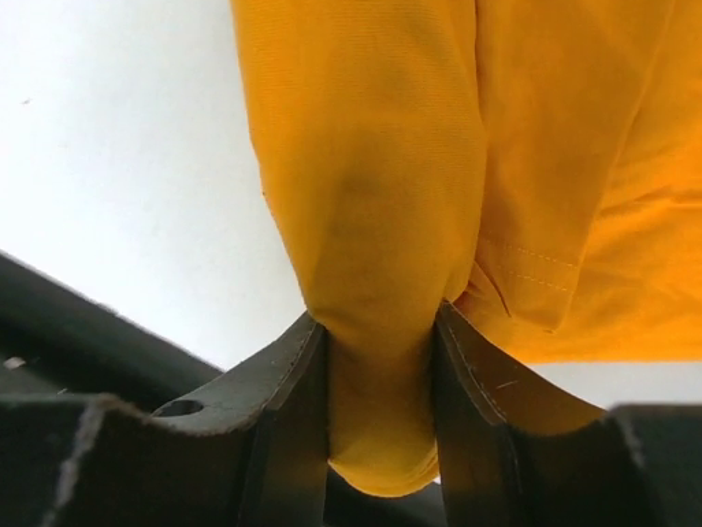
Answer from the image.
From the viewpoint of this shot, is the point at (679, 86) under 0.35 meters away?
Yes
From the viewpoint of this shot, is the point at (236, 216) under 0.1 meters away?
No
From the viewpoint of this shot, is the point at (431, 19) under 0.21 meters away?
Yes
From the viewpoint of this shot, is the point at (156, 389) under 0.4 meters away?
Yes
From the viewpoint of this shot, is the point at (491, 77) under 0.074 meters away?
No
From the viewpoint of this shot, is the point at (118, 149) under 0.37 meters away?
Yes
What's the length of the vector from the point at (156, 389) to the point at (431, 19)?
0.175 meters
